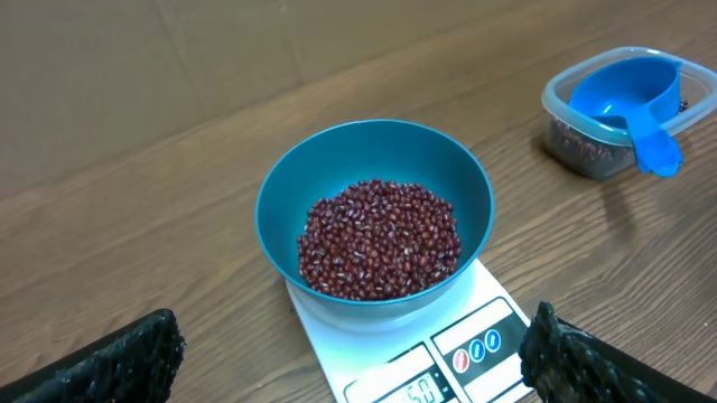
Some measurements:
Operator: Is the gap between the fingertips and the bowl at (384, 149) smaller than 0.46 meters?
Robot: yes
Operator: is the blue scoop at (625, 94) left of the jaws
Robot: no
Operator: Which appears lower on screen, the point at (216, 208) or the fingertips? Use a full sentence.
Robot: In the photo, the fingertips appear lower than the point at (216, 208).
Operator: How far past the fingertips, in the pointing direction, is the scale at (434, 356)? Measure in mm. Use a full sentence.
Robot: The axial distance from the jaws to the scale at (434, 356) is 116 millimeters.
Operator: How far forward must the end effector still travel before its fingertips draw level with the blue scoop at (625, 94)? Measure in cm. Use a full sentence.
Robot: The along-axis distance from the fingertips to the blue scoop at (625, 94) works out to 32.3 centimeters.
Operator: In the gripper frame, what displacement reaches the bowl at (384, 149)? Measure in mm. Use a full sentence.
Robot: Measured from the fingertips in the tool frame, the bowl at (384, 149) lies 22 millimeters right, 28 millimeters down and 241 millimeters forward.
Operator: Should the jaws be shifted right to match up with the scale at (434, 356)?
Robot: yes
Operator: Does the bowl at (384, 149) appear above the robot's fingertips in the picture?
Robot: Yes.
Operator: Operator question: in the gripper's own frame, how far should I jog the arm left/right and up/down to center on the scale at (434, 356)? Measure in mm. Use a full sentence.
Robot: The sideways and vertical offset from the gripper's axis to the scale at (434, 356) is 54 millimeters right and 143 millimeters down.
